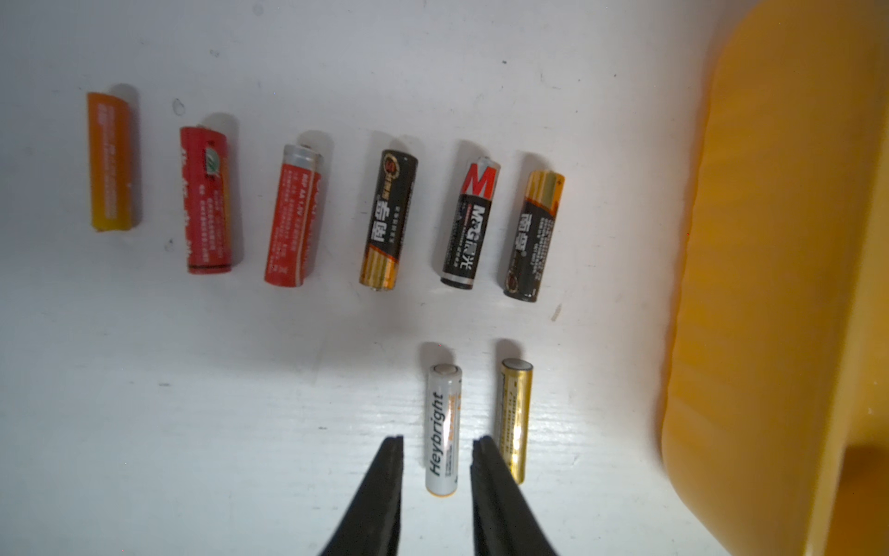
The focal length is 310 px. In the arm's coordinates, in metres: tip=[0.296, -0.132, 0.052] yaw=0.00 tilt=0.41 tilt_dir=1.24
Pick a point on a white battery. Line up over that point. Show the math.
White battery: pixel (446, 375)
Where the gripper would land: (430, 401)
Offset right in the picture ~ 0.006 m
Offset up in the picture ~ 0.010 m
Picture right, in the arm's axes = (cos(yaw), sin(yaw)) = (cos(0.00), sin(0.00)) = (1.000, 0.000)
Picture up, in the arm's axes = (-sin(yaw), cos(yaw)) = (0.000, 1.000)
Move = offset right * picture right + offset up * picture up = 0.006 * (1.000, 0.000) + 0.010 * (0.000, 1.000) = (0.006, 0.010) m
Target = tip + move = (0.296, -0.132) + (0.006, 0.010) = (0.302, -0.122) m
Distance to move = sqrt(0.006**2 + 0.010**2) = 0.012 m
Lined up before the move (within 0.02 m)? 0.012 < 0.02, so yes
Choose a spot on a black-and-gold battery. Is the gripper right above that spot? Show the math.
Black-and-gold battery: pixel (396, 176)
Where the gripper would land: (430, 401)
Offset right in the picture ~ -0.013 m
Offset up in the picture ~ 0.081 m
Picture right, in the arm's axes = (cos(yaw), sin(yaw)) = (cos(0.00), sin(0.00)) = (1.000, 0.000)
Picture up, in the arm's axes = (-sin(yaw), cos(yaw)) = (0.000, 1.000)
Move = offset right * picture right + offset up * picture up = -0.013 * (1.000, 0.000) + 0.081 * (0.000, 1.000) = (-0.013, 0.081) m
Target = tip + move = (0.296, -0.132) + (-0.013, 0.081) = (0.283, -0.051) m
Distance to move = sqrt((-0.013)**2 + 0.081**2) = 0.082 m
Lined up (within 0.02 m)? 0.082 >= 0.02, so no
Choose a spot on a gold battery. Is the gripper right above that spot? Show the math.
Gold battery: pixel (516, 371)
Where the gripper would land: (430, 401)
Offset right in the picture ~ 0.035 m
Offset up in the picture ~ 0.010 m
Picture right, in the arm's axes = (cos(yaw), sin(yaw)) = (cos(0.00), sin(0.00)) = (1.000, 0.000)
Picture up, in the arm's axes = (-sin(yaw), cos(yaw)) = (0.000, 1.000)
Move = offset right * picture right + offset up * picture up = 0.035 * (1.000, 0.000) + 0.010 * (0.000, 1.000) = (0.035, 0.010) m
Target = tip + move = (0.296, -0.132) + (0.035, 0.010) = (0.331, -0.122) m
Distance to move = sqrt(0.035**2 + 0.010**2) = 0.036 m
Lined up (within 0.02 m)? 0.036 >= 0.02, so no
